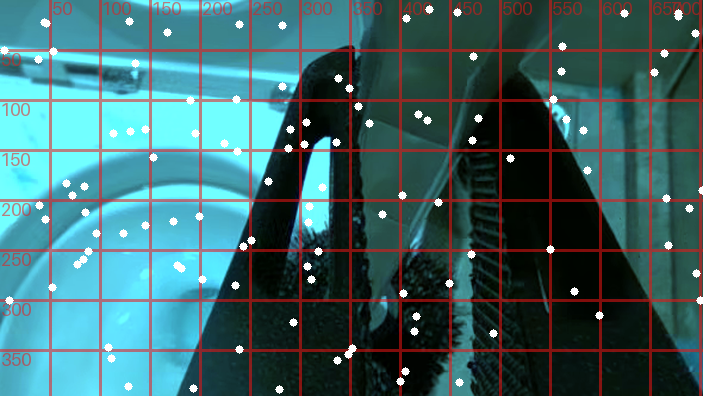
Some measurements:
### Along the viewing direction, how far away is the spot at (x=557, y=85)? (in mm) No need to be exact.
Somewhere near 1112 millimeters.

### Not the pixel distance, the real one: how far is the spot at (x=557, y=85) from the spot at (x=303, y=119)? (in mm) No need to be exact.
My estimate is 1056 millimeters.

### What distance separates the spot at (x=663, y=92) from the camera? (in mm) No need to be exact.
Depth: 1045 millimeters.

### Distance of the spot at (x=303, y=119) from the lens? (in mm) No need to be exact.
111 millimeters.

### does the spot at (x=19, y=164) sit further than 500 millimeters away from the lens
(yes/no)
Yes.

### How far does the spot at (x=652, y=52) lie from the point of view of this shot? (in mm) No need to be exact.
About 1004 millimeters from the camera.

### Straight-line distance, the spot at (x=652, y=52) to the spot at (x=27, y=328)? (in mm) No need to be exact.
Around 807 millimeters, point to point.

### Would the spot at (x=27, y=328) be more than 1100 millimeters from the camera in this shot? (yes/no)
No.

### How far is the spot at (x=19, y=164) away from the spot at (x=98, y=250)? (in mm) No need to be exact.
My estimate is 110 millimeters.

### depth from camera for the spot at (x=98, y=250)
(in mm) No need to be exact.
700 millimeters from the camera.

